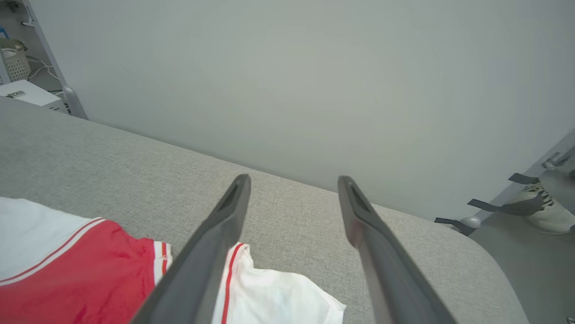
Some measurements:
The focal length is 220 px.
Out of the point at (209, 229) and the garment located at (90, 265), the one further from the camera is the garment located at (90, 265).
